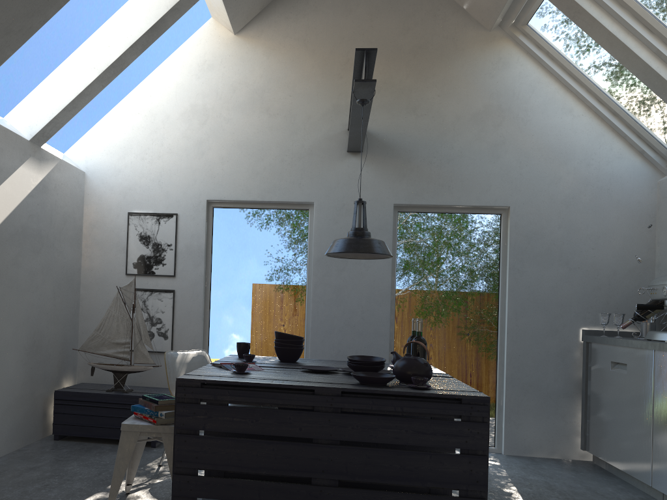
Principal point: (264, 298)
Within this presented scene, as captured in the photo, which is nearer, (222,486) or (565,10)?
(222,486)

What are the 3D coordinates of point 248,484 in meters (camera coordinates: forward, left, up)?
(2.77, 0.08, -0.90)

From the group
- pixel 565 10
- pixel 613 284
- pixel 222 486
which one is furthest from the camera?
pixel 613 284

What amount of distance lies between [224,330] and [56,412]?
5.23ft

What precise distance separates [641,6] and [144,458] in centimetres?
465

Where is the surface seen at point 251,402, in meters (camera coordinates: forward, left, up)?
(2.80, 0.06, -0.51)

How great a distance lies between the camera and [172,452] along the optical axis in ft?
10.1

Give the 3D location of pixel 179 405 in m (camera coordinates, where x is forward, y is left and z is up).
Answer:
(2.82, 0.42, -0.53)

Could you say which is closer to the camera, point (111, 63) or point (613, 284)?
point (111, 63)

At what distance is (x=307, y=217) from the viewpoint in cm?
519

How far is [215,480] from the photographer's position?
110 inches

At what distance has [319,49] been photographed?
511 centimetres

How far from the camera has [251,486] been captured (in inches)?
109

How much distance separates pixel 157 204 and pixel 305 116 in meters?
1.57

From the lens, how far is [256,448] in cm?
276

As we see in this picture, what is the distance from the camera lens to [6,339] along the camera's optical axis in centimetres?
413

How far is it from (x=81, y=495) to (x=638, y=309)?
4012 millimetres

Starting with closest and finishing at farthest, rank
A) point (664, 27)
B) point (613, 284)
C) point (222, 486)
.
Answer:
point (222, 486) < point (664, 27) < point (613, 284)

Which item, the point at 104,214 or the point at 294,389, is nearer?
the point at 294,389

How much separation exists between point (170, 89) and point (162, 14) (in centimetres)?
104

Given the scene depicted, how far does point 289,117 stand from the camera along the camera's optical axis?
5132 millimetres

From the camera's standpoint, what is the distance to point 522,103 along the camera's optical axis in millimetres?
4894

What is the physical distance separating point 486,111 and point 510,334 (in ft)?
6.35
